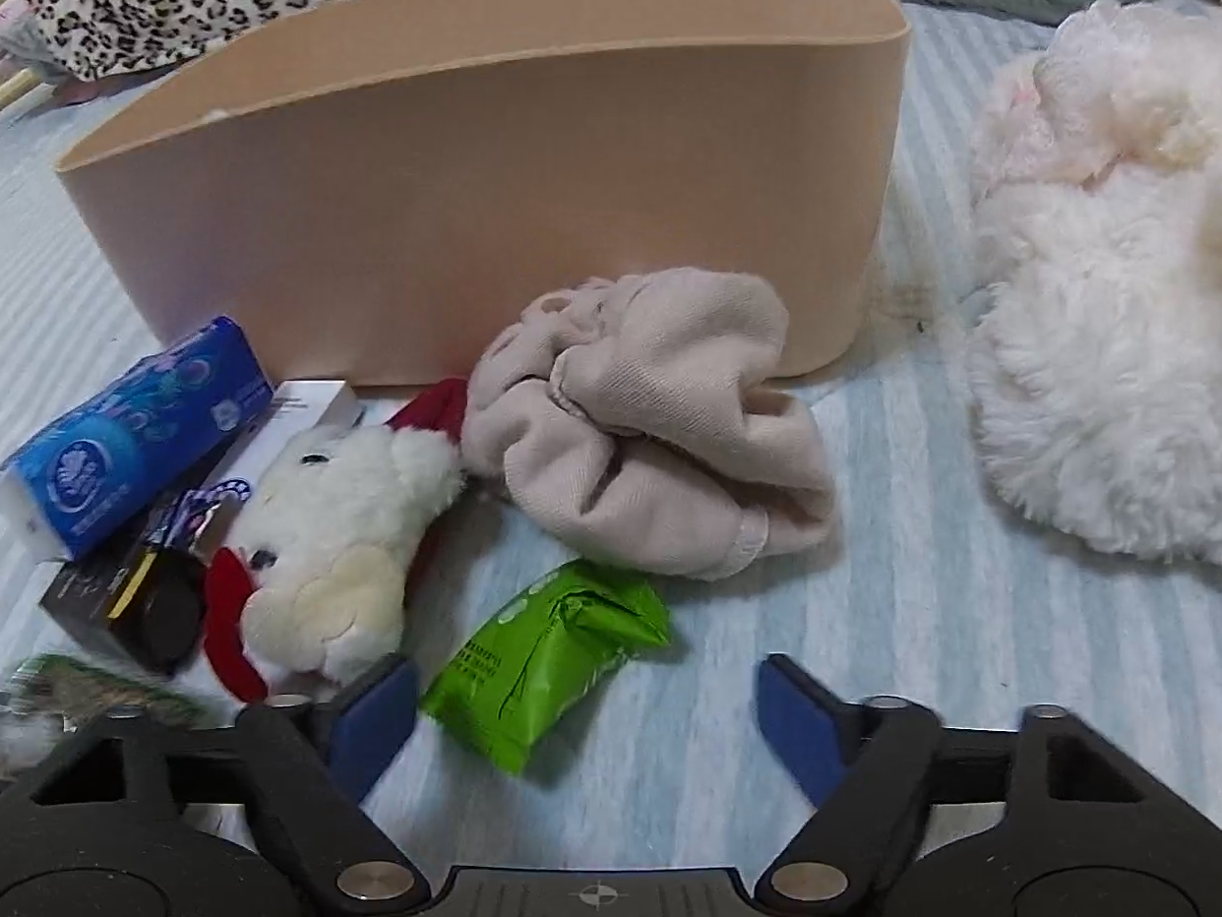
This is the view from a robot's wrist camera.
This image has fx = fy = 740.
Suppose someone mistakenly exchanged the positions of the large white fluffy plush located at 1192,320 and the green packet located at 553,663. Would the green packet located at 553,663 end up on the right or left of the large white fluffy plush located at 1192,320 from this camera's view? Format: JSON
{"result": "right"}
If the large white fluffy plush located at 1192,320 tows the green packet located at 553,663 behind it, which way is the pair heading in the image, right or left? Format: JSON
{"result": "right"}
